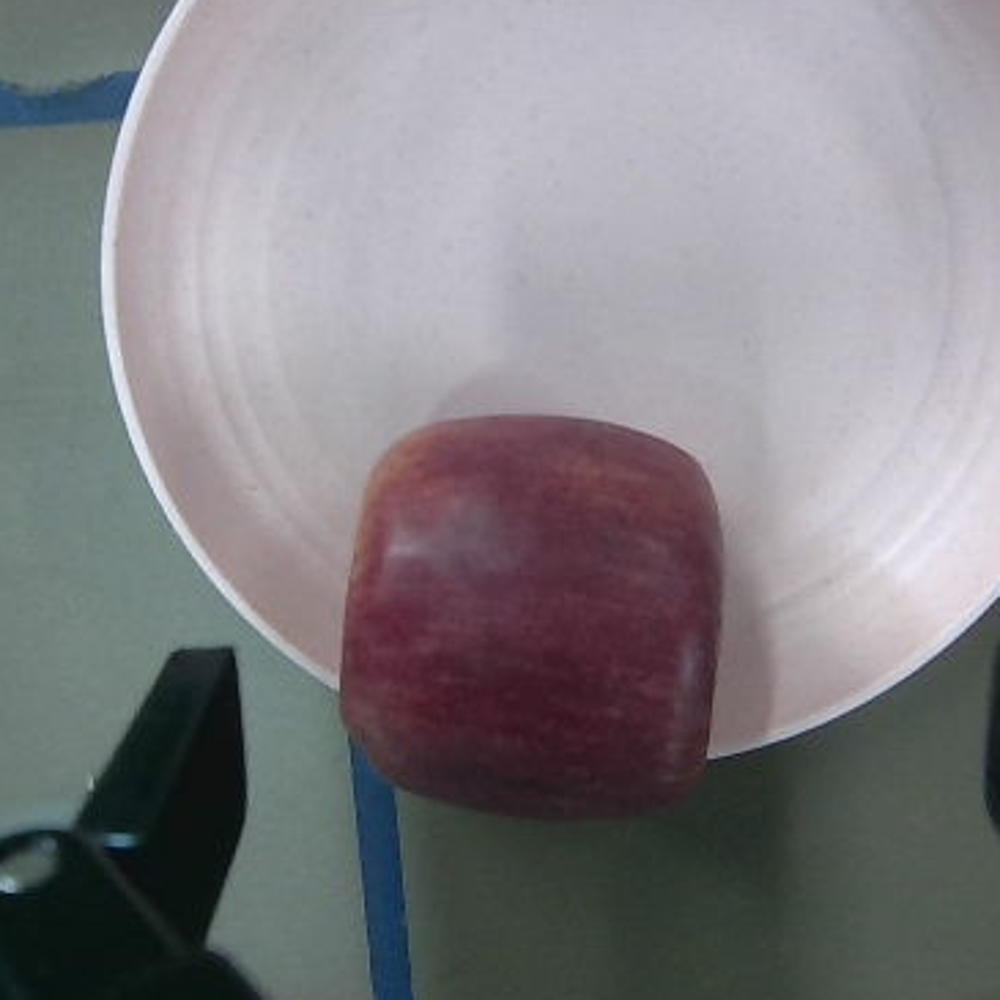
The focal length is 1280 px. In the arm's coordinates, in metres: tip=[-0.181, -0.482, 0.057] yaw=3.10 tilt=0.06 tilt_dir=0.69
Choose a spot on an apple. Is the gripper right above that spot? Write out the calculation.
Apple: pixel (538, 554)
Going straight down, the gripper lands at: (611, 550)
Error right in the picture ≈ -0.011 m
Error up in the picture ≈ 0.000 m
Picture right, in the arm's axes = (cos(yaw), sin(yaw)) = (cos(3.10), sin(3.10)) = (-0.999, 0.042)
Picture up, in the arm's axes = (-sin(yaw), cos(yaw)) = (-0.042, -0.999)
Move = error right × picture right + error up × picture up = -0.011 × (-0.999, 0.042) + 0.000 × (-0.042, -0.999) = (0.011, 0.000) m
Goal = tip + move = (-0.181, -0.482) + (0.011, 0.000) = (-0.170, -0.482) m
Length of the move = √(0.011² + 0.000²) = 0.011 m
Lined up (within 0.02 m)? 0.011 < 0.02, so yes
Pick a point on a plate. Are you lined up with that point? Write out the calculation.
Plate: pixel (623, 91)
Going straight down, the gripper lands at: (611, 550)
Error right in the picture ≈ 0.003 m
Error up in the picture ≈ 0.069 m
Picture right, in the arm's axes = (cos(yaw), sin(yaw)) = (cos(3.10), sin(3.10)) = (-0.999, 0.042)
Picture up, in the arm's axes = (-sin(yaw), cos(yaw)) = (-0.042, -0.999)
Move = error right × picture right + error up × picture up = 0.003 × (-0.999, 0.042) + 0.069 × (-0.042, -0.999) = (-0.006, -0.069) m
Goal = tip + move = (-0.181, -0.482) + (-0.006, -0.069) = (-0.187, -0.551) m
Length of the move = √((-0.006)² + (-0.069)²) = 0.069 m
Lined up (within 0.02 m)? 0.069 ≥ 0.02, so no
